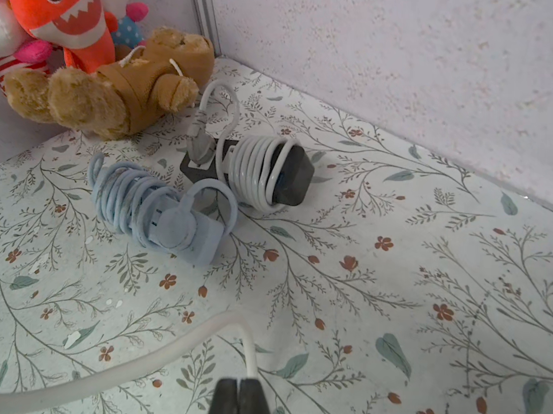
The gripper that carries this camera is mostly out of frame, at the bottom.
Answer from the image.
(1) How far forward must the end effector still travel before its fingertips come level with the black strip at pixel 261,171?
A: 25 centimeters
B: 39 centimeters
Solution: A
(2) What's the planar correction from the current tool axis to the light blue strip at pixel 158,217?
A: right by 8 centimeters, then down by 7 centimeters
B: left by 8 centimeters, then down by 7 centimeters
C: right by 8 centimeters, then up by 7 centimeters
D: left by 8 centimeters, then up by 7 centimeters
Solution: B
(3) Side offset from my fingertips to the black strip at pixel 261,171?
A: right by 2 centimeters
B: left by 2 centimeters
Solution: A
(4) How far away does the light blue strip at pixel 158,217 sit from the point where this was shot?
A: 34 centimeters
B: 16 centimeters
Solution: A
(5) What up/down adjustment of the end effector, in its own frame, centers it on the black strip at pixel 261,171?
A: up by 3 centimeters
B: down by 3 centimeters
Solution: B
